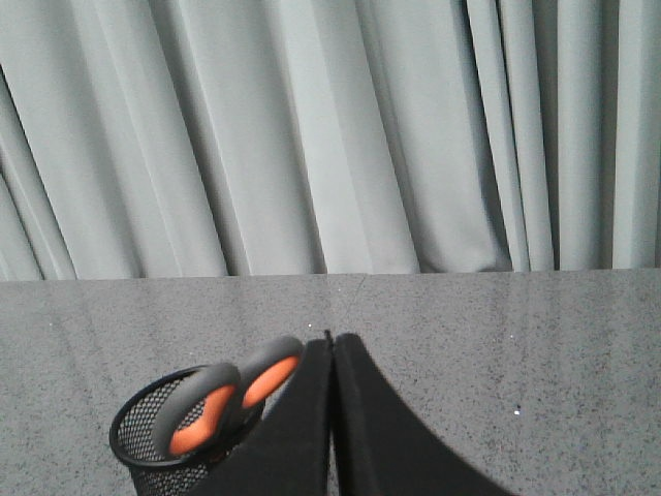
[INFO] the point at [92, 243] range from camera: 31 in
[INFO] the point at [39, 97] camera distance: 28 in
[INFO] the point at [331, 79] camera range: 24 in
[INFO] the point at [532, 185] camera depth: 24 in
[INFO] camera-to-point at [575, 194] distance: 24 in
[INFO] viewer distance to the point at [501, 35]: 23 in
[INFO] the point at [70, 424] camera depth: 18 in
